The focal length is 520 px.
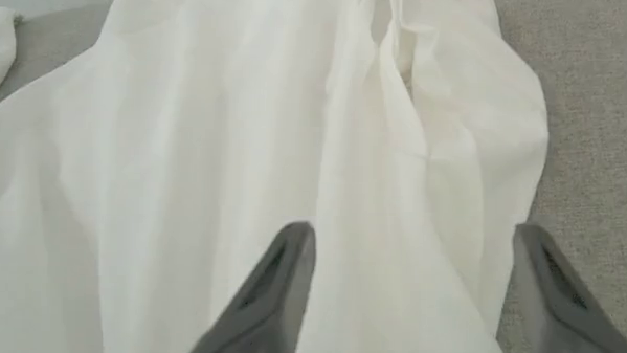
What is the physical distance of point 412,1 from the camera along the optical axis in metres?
0.20

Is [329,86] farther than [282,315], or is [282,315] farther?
[329,86]

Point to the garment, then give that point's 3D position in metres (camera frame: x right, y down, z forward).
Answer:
(220,142), at (-0.039, -0.015, 0.236)

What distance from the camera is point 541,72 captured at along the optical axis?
0.731 ft

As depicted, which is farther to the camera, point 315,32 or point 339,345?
point 315,32

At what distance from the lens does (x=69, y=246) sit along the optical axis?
22.0 centimetres

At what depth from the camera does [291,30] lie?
27.0cm

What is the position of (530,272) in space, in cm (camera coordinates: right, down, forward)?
(3.9, 1.8, 8.9)

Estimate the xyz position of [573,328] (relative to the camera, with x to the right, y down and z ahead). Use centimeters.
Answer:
(4.1, 2.4, 7.6)

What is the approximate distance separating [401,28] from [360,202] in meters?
0.08

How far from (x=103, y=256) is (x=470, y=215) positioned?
13.6 cm

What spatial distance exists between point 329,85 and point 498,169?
0.09 meters

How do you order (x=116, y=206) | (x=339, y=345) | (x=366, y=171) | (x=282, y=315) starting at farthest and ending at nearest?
1. (x=116, y=206)
2. (x=366, y=171)
3. (x=339, y=345)
4. (x=282, y=315)

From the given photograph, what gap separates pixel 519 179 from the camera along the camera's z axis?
0.18m

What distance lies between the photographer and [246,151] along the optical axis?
22.4cm

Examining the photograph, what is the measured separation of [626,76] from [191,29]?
0.770ft

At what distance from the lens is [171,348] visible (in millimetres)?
172

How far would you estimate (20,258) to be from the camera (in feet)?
0.70
